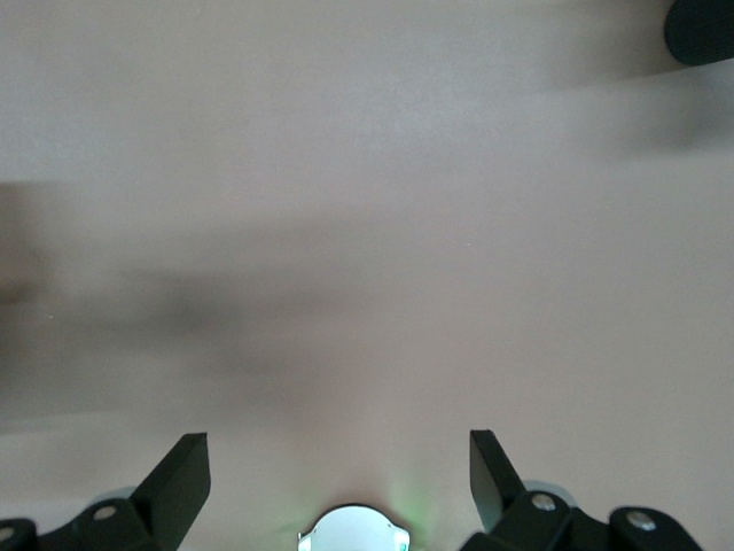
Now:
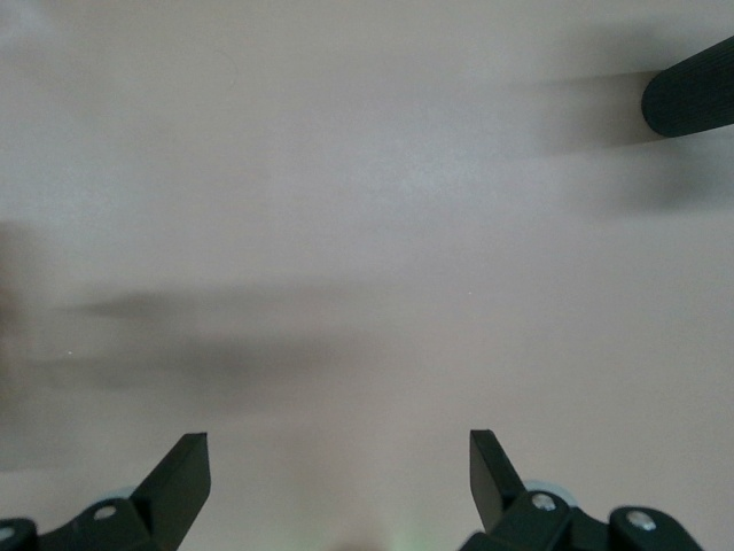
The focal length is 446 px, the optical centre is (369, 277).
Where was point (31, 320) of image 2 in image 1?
[6, 284]
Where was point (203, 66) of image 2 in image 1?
out of view
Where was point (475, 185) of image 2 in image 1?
[475, 126]
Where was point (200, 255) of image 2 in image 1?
[179, 210]
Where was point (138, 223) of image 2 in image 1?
[109, 177]
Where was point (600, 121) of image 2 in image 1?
[615, 49]
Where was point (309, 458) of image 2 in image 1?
[306, 413]
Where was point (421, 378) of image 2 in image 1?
[418, 332]
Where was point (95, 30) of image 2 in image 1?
out of view
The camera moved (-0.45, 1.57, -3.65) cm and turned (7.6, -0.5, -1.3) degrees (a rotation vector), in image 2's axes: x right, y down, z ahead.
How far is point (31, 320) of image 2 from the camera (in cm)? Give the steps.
Match in image 1: (6, 284)
Lens distortion: small
Without the rotation = (6, 284) rotated by (-7.6, 0.5, 1.3) degrees = (8, 335)
Disparity in x = 8 - 31 = -23 px
Pixels from centre = 8 - 369 = -361 px
Depth = (focal length · move right - pixels from centre · move ahead) / disparity = (446 · (-0.45) - (-361) · (-3.65)) / (-23) = (-200.7 - 1317.65) / (-23) = -1518.35 / (-23) = 66.0 cm
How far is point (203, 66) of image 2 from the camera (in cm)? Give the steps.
Match in image 1: out of view, so can't triangulate
Estimated depth ≈ 61.3 cm
